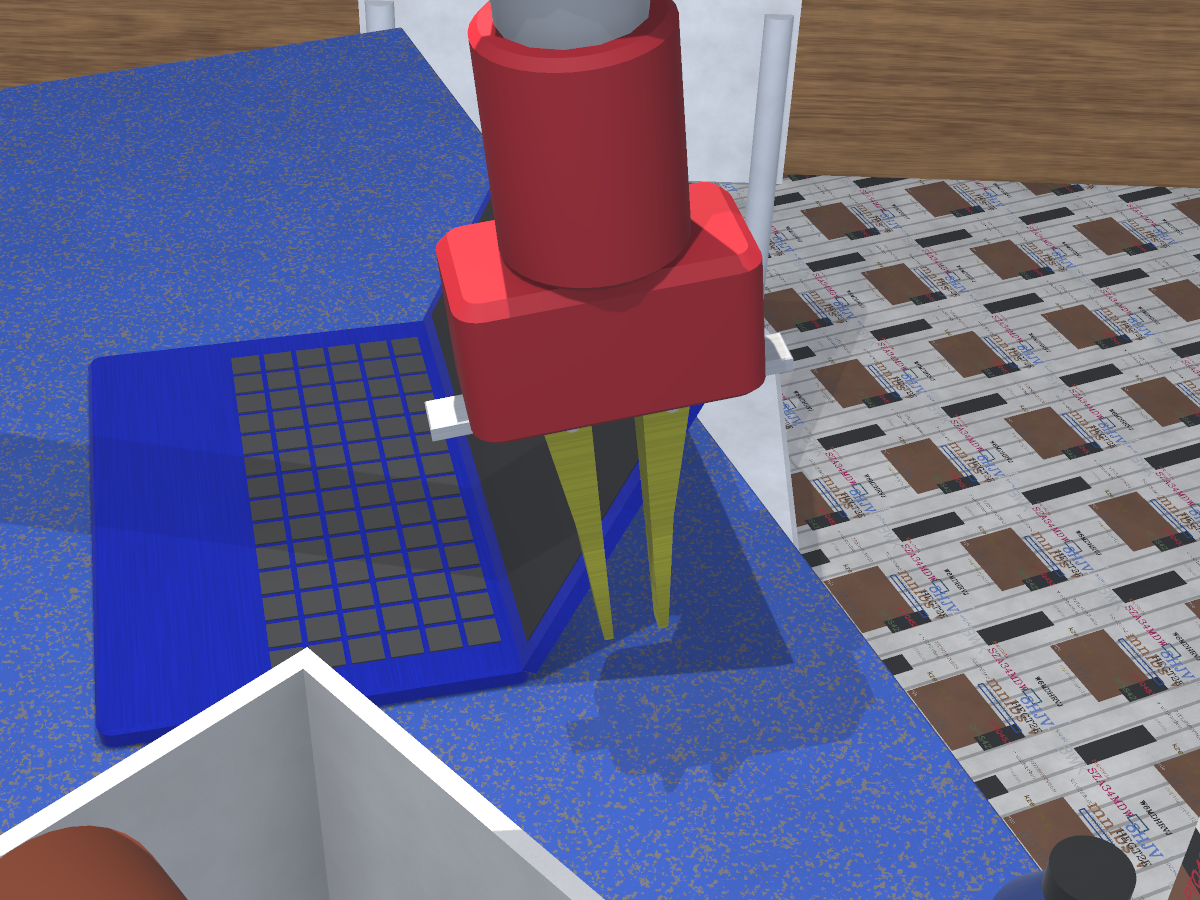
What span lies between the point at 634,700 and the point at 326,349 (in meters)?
0.323

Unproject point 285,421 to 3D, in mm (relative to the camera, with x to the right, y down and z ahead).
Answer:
(-178, -16, 971)

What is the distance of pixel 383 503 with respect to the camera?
91.8 centimetres

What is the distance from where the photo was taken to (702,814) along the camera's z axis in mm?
777

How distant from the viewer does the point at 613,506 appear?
78.6 cm

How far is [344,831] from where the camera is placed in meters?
0.647

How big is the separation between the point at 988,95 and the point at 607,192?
8.445 ft

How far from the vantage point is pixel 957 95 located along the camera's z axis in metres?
2.935

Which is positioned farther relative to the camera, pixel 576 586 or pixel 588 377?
pixel 576 586

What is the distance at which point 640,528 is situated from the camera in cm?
92.8

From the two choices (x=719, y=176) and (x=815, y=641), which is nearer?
(x=815, y=641)

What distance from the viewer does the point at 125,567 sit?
87.5cm

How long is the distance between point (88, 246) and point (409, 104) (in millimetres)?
285

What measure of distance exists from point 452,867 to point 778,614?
328 millimetres

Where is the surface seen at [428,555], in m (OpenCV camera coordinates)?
(-0.089, 0.055, 0.887)

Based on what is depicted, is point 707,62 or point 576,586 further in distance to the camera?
point 707,62

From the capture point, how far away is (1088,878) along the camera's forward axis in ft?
1.954
